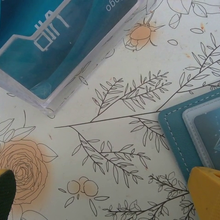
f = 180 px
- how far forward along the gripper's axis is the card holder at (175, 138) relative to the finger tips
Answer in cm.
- 1.4 cm
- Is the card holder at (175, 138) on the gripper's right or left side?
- right
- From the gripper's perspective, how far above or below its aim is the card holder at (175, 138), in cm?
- up: 1.5 cm
